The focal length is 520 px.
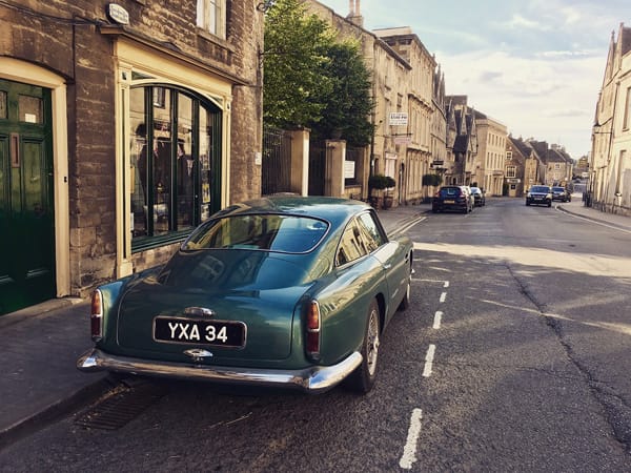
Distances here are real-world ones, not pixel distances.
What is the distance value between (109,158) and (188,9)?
3.63 meters

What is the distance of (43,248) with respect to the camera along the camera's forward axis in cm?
646

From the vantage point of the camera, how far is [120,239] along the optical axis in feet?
25.0

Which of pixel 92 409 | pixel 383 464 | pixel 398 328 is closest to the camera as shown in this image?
pixel 383 464

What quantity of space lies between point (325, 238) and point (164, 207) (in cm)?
578

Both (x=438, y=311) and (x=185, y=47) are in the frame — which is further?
(x=185, y=47)

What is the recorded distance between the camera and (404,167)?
36.8 meters

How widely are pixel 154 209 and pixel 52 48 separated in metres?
3.39

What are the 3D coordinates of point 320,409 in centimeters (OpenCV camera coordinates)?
(4, 134, 404)

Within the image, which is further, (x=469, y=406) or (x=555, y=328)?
(x=555, y=328)

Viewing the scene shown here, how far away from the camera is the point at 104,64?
7129 mm

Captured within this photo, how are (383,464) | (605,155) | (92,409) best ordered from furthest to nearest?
(605,155), (92,409), (383,464)

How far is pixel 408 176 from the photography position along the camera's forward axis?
3825cm

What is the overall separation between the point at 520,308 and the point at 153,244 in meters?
5.92

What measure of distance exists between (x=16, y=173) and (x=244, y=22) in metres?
7.40

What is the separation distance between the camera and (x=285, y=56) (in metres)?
18.8

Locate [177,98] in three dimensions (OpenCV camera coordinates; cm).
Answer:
(-251, -251, 945)

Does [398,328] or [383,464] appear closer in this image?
[383,464]

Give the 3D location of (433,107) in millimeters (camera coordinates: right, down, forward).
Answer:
(10954, -11927, 48219)

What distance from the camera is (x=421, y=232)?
17.7m

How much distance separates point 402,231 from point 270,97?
6.93 meters

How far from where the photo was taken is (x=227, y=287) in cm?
373

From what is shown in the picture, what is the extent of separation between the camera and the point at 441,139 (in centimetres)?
5456
